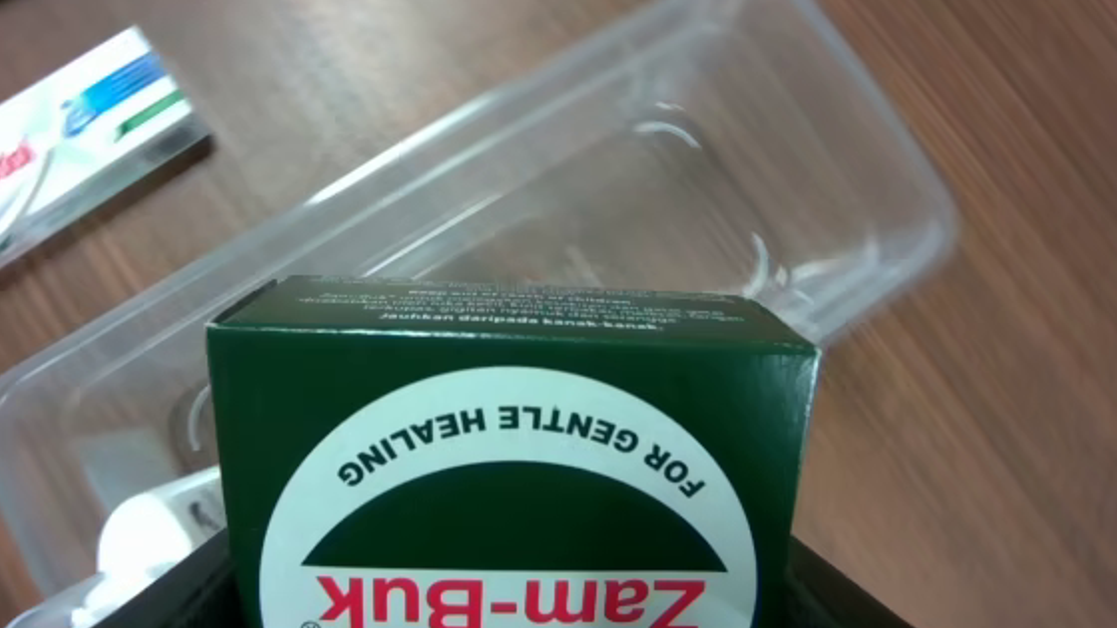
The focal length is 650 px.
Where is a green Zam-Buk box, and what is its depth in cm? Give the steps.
Pixel: (511, 451)
Endpoints: (222, 467), (798, 467)
Apparent span = 798 − 222 = 576 px
Actual span ≈ 6.3 cm
Depth = focal length × actual span / apparent span = 650 × 6.3 / 576 = 7.1 cm
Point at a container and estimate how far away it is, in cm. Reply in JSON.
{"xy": [697, 160], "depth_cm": 33.0}
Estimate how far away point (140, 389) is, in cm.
29.6
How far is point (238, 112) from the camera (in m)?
0.317
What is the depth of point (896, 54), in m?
0.346
